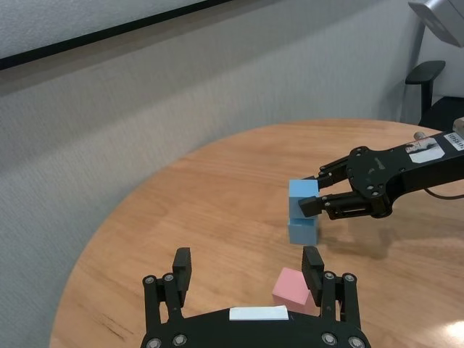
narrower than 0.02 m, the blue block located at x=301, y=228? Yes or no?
No
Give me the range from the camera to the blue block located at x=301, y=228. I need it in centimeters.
About 30.7 cm from the camera.
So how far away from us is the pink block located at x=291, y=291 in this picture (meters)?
I'd estimate 0.244 m.
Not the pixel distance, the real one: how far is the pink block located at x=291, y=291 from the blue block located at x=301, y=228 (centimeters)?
They're about 8.0 cm apart.
